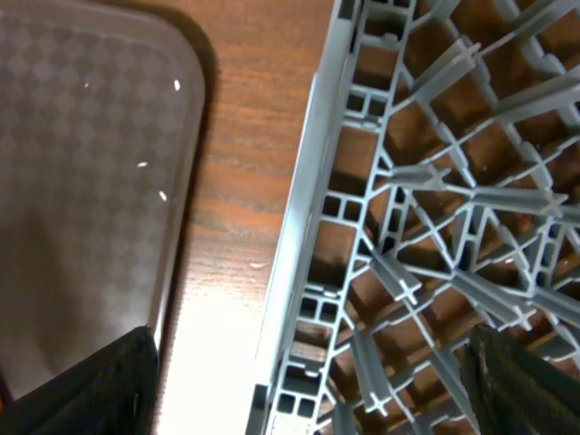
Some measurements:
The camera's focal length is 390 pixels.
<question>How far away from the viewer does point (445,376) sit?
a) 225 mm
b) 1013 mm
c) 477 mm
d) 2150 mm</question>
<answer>a</answer>
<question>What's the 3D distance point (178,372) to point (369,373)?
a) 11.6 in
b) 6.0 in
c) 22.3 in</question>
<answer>b</answer>
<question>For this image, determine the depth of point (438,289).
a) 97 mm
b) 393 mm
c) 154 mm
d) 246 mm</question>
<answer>d</answer>
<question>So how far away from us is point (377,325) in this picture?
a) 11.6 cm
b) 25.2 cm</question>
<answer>b</answer>
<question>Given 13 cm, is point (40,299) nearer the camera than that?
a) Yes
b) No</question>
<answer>b</answer>
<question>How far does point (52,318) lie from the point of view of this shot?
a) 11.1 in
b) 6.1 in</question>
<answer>a</answer>
